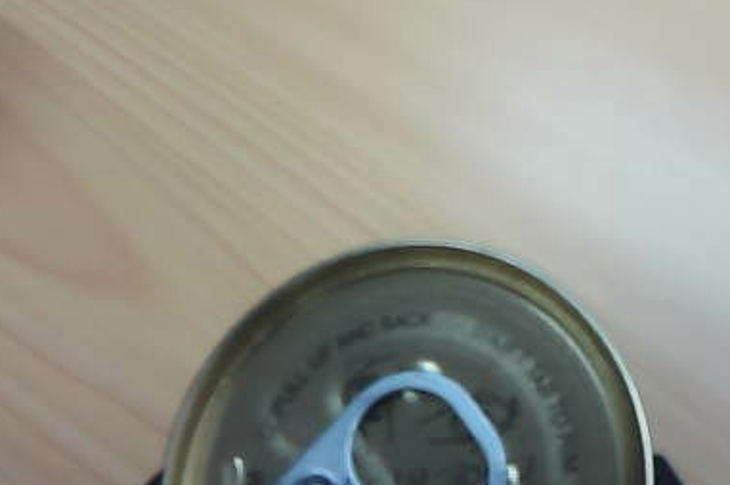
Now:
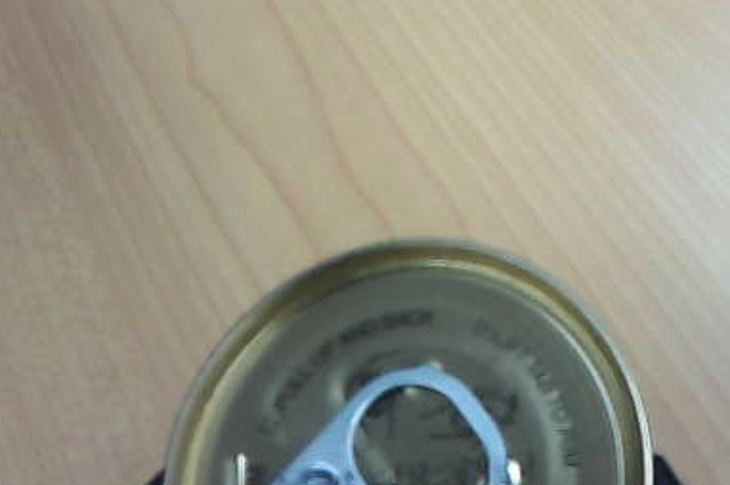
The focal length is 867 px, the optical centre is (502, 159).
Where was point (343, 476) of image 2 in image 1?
moved
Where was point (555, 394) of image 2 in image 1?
moved
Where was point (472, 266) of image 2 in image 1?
moved
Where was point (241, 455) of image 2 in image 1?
moved
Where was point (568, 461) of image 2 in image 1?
moved
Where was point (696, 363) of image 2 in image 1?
[72, 21]
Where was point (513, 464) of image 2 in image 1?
moved
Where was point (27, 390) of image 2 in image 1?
out of view
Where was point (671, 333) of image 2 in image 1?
[56, 11]
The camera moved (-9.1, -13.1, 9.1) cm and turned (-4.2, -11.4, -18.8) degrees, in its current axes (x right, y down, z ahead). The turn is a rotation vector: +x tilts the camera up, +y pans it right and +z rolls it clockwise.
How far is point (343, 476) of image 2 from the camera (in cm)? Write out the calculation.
Match in image 1: it moved, so can't triangulate
Estimated depth: about 9.6 cm
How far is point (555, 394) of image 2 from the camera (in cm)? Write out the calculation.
Match in image 1: it moved, so can't triangulate
Estimated depth: about 10.1 cm
